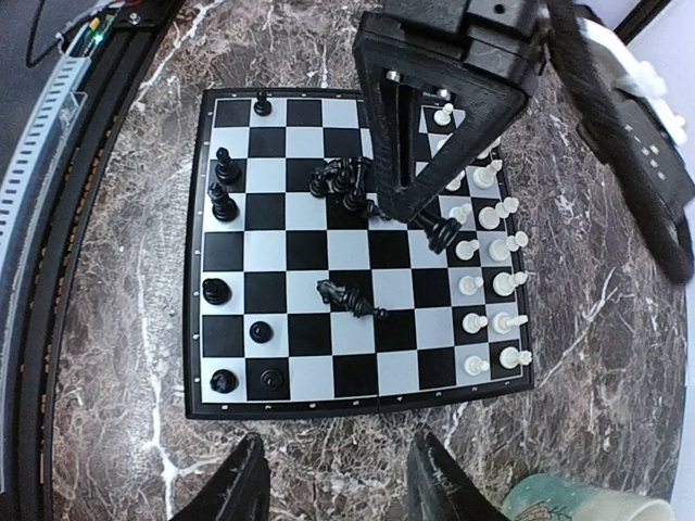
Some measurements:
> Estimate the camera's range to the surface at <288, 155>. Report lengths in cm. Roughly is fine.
30 cm
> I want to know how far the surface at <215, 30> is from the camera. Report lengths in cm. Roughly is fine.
34 cm
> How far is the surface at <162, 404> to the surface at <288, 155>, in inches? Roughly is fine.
9 in
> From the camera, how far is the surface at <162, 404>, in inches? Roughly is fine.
10 in
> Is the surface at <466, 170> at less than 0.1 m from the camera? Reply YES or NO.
NO
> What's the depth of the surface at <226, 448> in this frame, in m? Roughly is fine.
0.25 m
